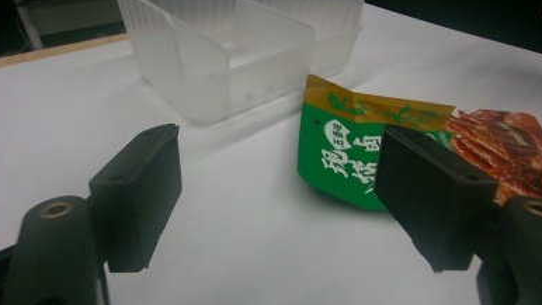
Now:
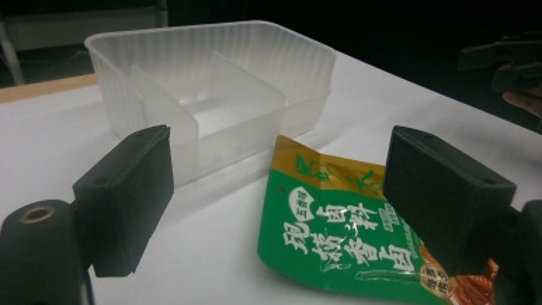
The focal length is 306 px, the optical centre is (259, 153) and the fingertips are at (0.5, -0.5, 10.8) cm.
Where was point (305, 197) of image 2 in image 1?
[340, 129]
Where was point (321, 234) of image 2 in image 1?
[360, 161]
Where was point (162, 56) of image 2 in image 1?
[187, 3]
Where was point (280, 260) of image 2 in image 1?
[322, 182]
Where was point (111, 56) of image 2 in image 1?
out of view
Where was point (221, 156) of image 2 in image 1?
[252, 93]
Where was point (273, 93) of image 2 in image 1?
[301, 28]
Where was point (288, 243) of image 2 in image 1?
[327, 167]
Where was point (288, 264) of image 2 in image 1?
[331, 186]
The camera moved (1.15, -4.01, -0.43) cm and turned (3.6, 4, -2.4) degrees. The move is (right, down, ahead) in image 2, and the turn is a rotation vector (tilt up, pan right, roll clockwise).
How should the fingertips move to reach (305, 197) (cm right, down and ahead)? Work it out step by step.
In image 1: (340, 129)
Lens distortion: small
Corrected for the turn = (340, 129) rotated by (-3.6, -4, 2.4) degrees = (318, 151)
Shift in y = 151 − 197 = -46 px
Pixels from centre = 151 − 153 = -2 px
Depth = (focal length × move down − pixels from centre × move ahead) / shift = (306 × (-4.01) − (-2) × (-0.43)) / (-46) = (-1227.06 − 0.86) / (-46) = -1227.92 / (-46) = 26.7 cm
Right of the camera = (x − centre x) × depth / focal length = (305 − 259) × 26.7 / 306 = 4.0 cm
Down from the camera = (y − centre y) × depth / focal length = (197 − 153) × 26.7 / 306 = 3.8 cm
Offset = (right, down, depth) − fingertips = (4.0, 3.8, 26.7) − (0.5, -0.5, 10.8) = (3.5, 4.3, 15.9) cm
Would the fingertips close on that exact spot? no
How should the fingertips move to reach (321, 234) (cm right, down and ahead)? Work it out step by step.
In image 1: (360, 161)
Lens distortion: small
Corrected for the turn = (360, 161) rotated by (-3.6, -4, 2.4) degrees = (336, 184)
Shift in y = 184 − 234 = -50 px
Pixels from centre = 184 − 153 = 31 px
Depth = (focal length × move down − pixels from centre × move ahead) / shift = (306 × (-4.01) − 31 × (-0.43)) / (-50) = (-1227.06 − (-13.33)) / (-50) = -1213.73 / (-50) = 24.3 cm
Right of the camera = (x − centre x) × depth / focal length = (321 − 259) × 24.3 / 306 = 4.9 cm
Down from the camera = (y − centre y) × depth / focal length = (234 − 153) × 24.3 / 306 = 6.4 cm
Offset = (right, down, depth) − fingertips = (4.9, 6.4, 24.3) − (0.5, -0.5, 10.8) = (4.4, 6.9, 13.5) cm
Would the fingertips close on that exact spot? no
